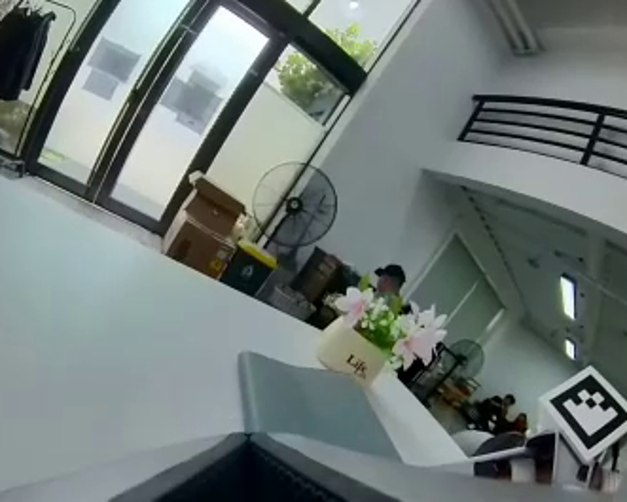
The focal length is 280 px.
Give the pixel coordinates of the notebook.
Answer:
(302, 393)

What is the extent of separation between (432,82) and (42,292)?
4059 millimetres

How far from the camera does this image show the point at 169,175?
8.606 ft

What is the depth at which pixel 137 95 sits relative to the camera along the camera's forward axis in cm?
224.7

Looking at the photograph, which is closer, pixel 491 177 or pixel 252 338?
pixel 252 338

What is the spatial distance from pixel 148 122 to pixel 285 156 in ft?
4.700

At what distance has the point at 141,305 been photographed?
269 mm

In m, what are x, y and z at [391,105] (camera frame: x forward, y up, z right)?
(3.129, 1.606, 0.887)

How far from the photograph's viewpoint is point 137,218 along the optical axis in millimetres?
2574

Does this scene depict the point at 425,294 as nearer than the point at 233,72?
No

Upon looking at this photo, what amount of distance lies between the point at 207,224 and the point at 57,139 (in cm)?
172.8

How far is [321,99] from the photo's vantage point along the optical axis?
3076 millimetres

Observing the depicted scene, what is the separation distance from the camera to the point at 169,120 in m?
2.467

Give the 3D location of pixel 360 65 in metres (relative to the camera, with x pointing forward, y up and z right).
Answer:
(3.141, 2.116, 0.603)

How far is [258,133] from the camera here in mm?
2897

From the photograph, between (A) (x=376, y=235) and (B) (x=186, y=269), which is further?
(A) (x=376, y=235)

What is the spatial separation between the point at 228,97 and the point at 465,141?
2841mm

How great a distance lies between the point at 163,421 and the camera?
0.531 ft
